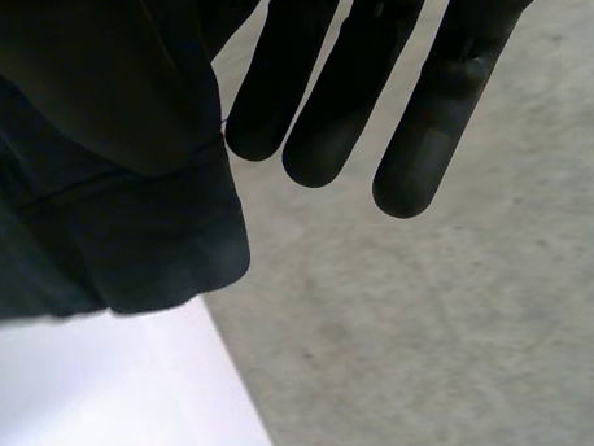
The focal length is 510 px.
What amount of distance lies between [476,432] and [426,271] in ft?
0.698

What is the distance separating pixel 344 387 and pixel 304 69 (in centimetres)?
65.9

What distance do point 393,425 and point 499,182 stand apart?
13.81 inches

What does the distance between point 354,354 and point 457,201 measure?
24.7cm

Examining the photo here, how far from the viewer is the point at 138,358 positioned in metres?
0.578

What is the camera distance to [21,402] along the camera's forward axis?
0.430 meters

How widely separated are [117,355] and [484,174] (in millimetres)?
490

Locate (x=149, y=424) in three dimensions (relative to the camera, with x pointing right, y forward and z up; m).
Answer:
(-0.161, 0.554, -0.221)

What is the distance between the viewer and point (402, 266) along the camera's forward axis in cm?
69.6

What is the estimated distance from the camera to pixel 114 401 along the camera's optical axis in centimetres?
52.4

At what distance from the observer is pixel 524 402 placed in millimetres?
667

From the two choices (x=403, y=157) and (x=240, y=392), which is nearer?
(x=403, y=157)

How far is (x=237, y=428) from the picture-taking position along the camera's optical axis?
2.275 feet

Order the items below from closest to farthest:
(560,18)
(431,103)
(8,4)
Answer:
(8,4)
(431,103)
(560,18)

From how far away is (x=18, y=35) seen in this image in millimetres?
66

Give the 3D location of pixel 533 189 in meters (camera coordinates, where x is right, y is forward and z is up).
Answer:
(0.285, 0.646, 0.041)

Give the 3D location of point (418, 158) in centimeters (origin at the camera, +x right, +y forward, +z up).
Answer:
(2.7, 11.8, 1.5)

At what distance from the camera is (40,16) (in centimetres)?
6.5

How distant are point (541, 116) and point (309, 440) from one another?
0.531m

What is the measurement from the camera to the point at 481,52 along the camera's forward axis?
0.116 metres

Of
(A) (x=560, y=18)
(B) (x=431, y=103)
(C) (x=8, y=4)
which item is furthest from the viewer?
(A) (x=560, y=18)

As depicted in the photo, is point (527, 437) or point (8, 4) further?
point (527, 437)
